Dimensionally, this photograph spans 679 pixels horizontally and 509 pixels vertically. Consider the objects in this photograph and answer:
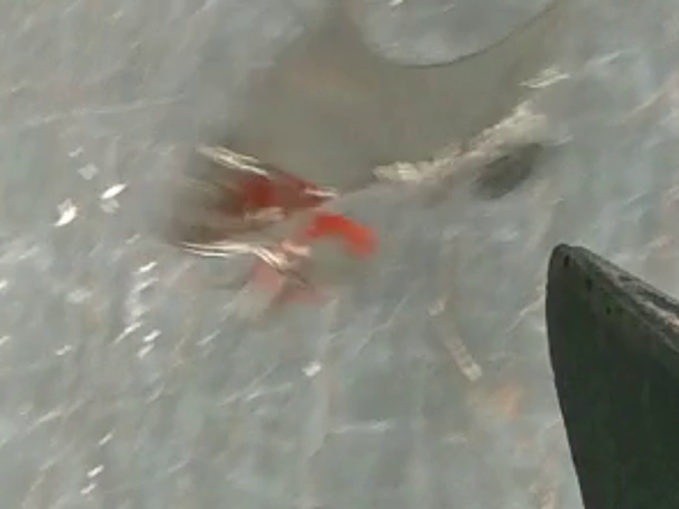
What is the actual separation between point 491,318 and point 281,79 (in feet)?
0.471

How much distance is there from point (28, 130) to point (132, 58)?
6.3 cm

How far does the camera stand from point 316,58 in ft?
1.474

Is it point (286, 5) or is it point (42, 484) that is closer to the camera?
point (42, 484)

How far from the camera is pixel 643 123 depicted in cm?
40.5

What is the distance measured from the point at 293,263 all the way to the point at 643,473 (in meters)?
0.315

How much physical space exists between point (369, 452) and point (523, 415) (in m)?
0.061

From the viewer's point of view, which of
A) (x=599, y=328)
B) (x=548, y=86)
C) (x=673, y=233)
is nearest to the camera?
(x=599, y=328)

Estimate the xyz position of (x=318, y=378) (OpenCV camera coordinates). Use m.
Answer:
(-0.009, 0.050, 0.413)

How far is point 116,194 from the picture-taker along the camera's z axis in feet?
1.501

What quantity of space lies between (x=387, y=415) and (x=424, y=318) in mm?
41

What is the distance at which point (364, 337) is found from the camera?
0.412 m

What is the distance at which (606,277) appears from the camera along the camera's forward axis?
134mm

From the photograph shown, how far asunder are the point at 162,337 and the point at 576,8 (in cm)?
22.7

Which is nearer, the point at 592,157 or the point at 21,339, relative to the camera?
the point at 592,157

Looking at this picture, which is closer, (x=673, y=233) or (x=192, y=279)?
(x=673, y=233)

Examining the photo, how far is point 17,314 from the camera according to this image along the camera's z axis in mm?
454

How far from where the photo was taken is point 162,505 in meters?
0.416

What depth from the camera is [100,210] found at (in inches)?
17.99

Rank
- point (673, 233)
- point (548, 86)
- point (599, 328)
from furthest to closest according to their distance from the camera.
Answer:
point (548, 86), point (673, 233), point (599, 328)

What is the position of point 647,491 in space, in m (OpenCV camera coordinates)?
(0.034, 0.026, 0.116)

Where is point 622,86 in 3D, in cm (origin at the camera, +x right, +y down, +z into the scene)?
(11.5, -6.9, 41.1)

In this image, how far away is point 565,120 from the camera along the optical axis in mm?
414
